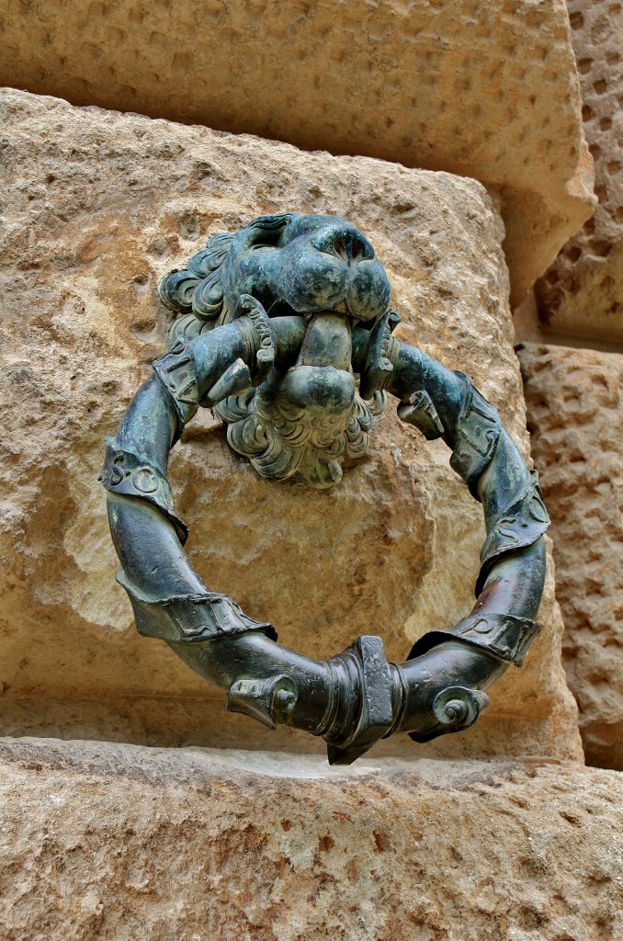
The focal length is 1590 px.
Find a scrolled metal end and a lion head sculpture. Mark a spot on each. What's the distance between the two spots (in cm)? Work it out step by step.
Scrolled metal end: pixel (453, 711), depth ~ 144.4 cm
Lion head sculpture: pixel (322, 367), depth ~ 158.1 cm
Gap in the image plane ~ 34.2 cm
Depth gap = 158.1 - 144.4 = 13.7 cm
Total distance = sqrt(gap in the image plane**2 + depth gap**2) = sqrt(34.2**2 + 13.7**2) = 36.8 cm
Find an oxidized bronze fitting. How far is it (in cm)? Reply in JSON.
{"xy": [304, 424], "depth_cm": 163.5}
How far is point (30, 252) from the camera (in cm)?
174.7
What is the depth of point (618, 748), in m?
2.049
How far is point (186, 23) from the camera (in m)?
1.954
